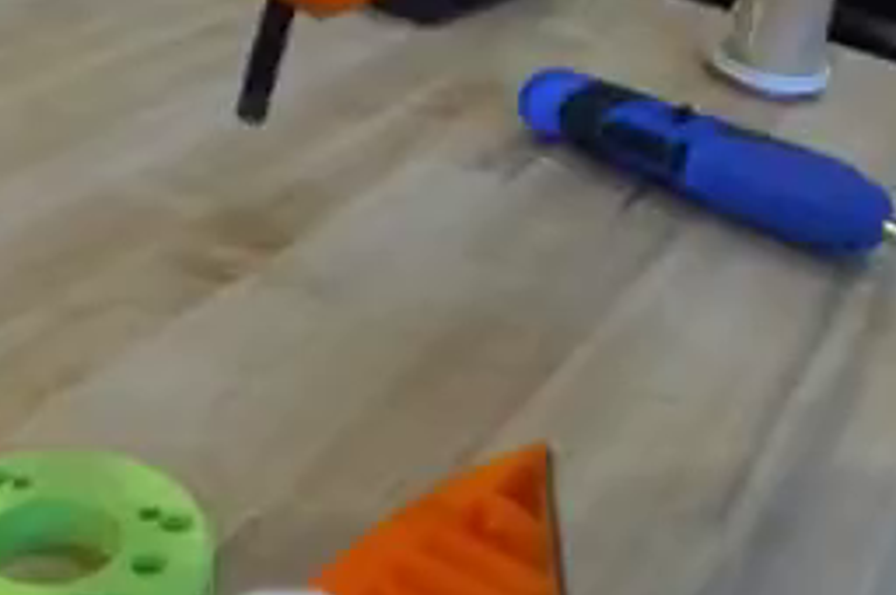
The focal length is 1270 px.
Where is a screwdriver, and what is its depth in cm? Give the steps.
Location: (740, 173)
Edge pixels: (703, 204), (730, 124)
Apparent size = √((730 − 703)² + (204 − 124)²) = 84 px
Physical size ≈ 4.2 cm
Distance from the camera = focal length × physical size / apparent size = 1270 × 4.2 / 84 = 63.5 cm
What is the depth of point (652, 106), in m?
0.660
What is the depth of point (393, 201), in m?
0.611
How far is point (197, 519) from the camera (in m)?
0.382
